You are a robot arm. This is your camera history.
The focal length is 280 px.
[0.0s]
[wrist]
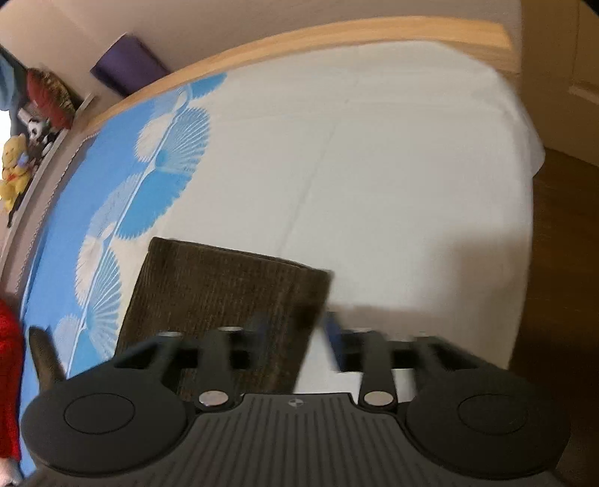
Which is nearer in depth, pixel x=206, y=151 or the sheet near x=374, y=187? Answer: The sheet near x=374, y=187.
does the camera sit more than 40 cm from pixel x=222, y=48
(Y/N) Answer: Y.
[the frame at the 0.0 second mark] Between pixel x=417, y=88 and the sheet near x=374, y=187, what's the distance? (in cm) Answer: 12 cm.
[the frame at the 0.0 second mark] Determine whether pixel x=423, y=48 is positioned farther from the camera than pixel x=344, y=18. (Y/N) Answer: N.
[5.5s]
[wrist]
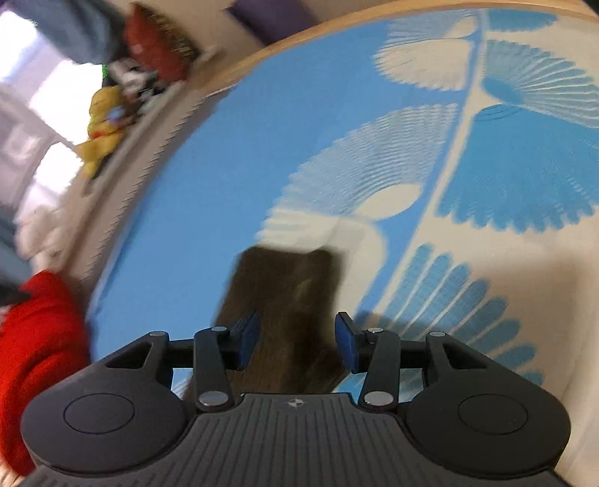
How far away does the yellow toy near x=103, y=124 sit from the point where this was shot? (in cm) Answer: 83 cm.
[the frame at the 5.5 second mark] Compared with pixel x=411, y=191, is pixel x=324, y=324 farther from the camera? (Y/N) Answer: N.
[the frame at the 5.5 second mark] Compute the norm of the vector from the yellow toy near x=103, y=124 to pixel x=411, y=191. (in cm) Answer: 116 cm.
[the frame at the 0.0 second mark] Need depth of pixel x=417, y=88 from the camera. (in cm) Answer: 21 cm.
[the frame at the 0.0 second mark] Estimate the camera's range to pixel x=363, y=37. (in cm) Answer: 24 cm.
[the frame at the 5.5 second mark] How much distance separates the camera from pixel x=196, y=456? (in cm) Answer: 4 cm.
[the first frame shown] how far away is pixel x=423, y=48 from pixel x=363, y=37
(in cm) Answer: 7 cm.
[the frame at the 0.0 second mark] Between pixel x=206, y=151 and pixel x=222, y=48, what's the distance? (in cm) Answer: 72 cm.
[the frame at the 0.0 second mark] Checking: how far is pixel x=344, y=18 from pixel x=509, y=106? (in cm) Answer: 59 cm.
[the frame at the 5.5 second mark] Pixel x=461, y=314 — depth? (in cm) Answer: 14 cm.
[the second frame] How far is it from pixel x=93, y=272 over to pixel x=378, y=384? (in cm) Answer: 100 cm.
